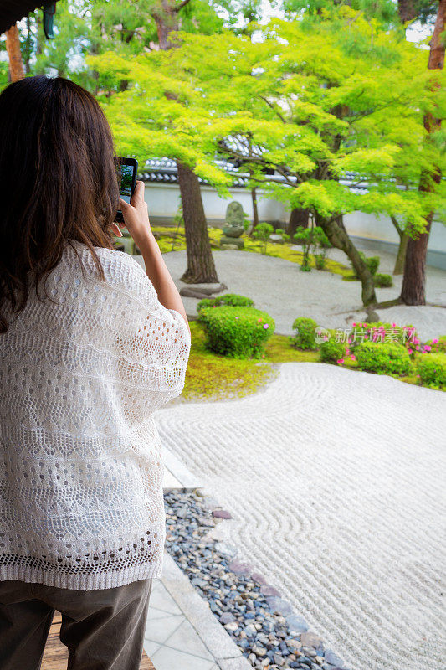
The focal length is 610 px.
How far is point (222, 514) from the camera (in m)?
3.58
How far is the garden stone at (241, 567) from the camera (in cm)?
304.1
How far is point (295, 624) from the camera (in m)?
2.63
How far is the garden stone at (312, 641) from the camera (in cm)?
251.6
